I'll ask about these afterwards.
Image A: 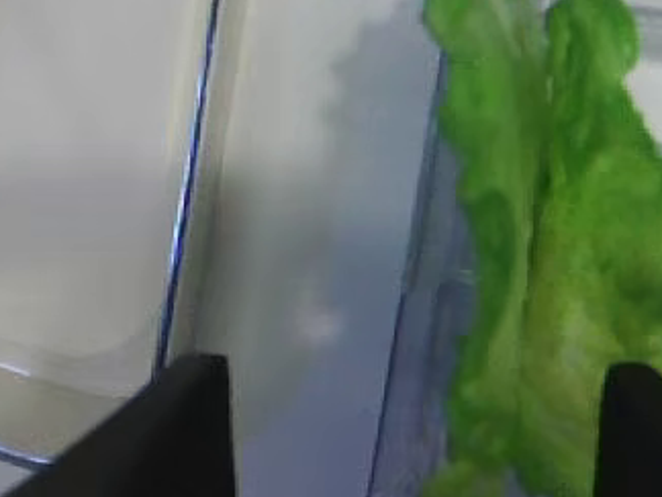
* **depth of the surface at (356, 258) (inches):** 8.8
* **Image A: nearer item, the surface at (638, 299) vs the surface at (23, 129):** surface at (638, 299)
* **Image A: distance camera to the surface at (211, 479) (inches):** 4.4
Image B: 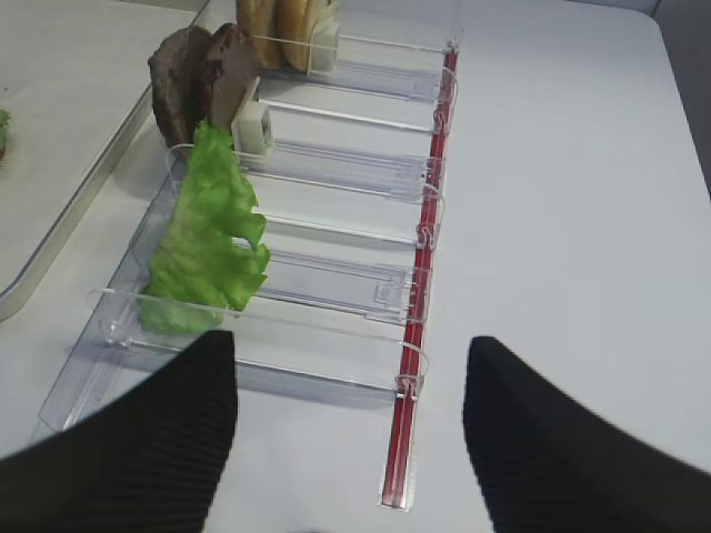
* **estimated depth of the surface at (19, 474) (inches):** 2.5
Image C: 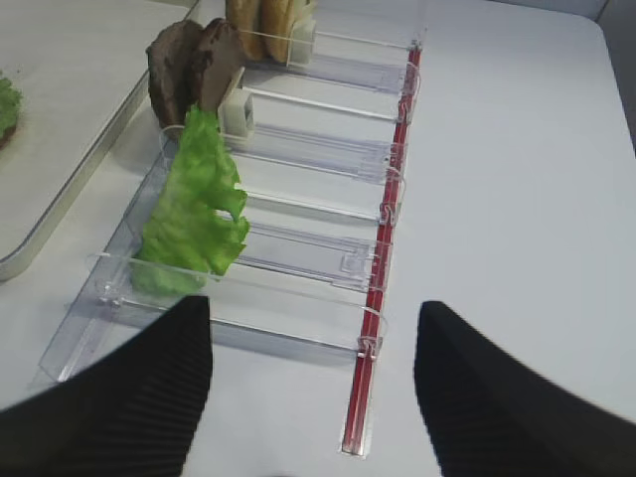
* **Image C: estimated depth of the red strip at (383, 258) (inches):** 13.4
